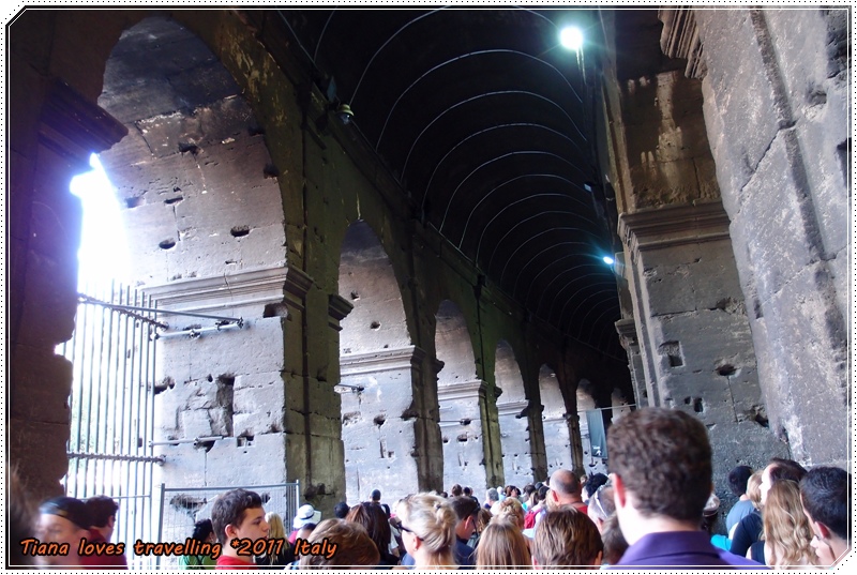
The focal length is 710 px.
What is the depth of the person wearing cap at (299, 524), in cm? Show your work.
Endpoints: (288, 538), (321, 512)
Physical span ≈ 31.2 cm
Span in the image = sqrt((321 - 288)^2 + (538 - 512)^2) = 42 px
Distance = focal length * physical span / span in the image = 710 * 31.2 / 42 = 527.4 cm
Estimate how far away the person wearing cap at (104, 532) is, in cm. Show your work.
Endpoints: (107, 496), (102, 567)
Physical span ≈ 28.9 cm
Span in the image = sqrt((107 - 102)^2 + (567 - 496)^2) = 71 px
Distance = focal length * physical span / span in the image = 710 * 28.9 / 71 = 289.0 cm
